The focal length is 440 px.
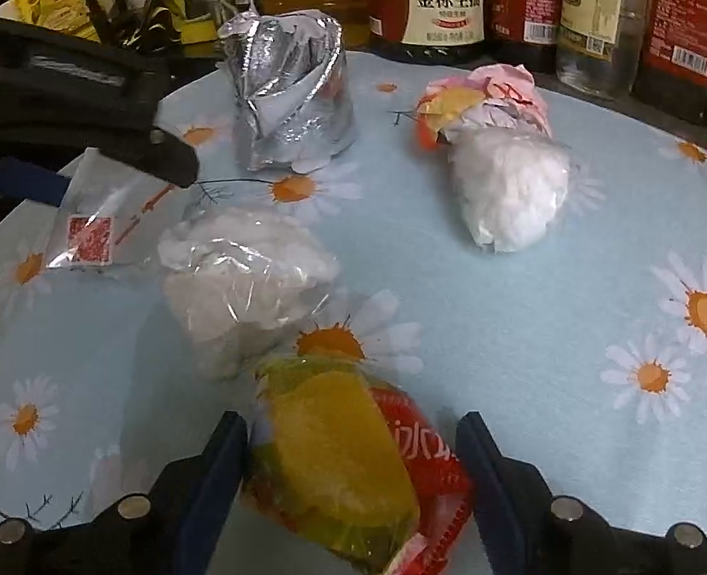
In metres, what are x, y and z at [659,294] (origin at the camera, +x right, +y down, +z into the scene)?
(0.128, 0.001, 0.154)

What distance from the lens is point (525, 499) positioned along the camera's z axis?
7.8 centimetres

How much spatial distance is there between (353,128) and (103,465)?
0.668ft

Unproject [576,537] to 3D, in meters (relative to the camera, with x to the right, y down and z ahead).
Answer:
(0.041, 0.045, 0.063)

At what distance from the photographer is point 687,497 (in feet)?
0.325

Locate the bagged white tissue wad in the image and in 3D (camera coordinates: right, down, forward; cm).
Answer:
[244, 285], at (-3.3, -0.1, 13.0)

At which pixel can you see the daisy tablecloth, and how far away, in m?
(676, 486), 0.103 m

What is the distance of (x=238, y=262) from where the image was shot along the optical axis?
132 millimetres

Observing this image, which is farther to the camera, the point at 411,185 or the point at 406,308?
the point at 411,185

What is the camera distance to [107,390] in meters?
0.146

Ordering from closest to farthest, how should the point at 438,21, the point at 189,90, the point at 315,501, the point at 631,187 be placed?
the point at 315,501
the point at 631,187
the point at 438,21
the point at 189,90

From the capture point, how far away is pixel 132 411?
0.458ft

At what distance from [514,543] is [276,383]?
0.075 m

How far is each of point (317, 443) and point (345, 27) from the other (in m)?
0.368

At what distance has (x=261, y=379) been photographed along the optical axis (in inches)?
4.85

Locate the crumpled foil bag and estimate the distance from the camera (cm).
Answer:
(287, 91), 17.7 cm

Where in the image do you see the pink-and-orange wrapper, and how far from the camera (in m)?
[482,98], 0.176 m

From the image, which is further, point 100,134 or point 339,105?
point 339,105

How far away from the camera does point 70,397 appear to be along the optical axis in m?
0.145

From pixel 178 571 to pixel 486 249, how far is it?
0.156 m

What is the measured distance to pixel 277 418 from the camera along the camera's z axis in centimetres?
10.9
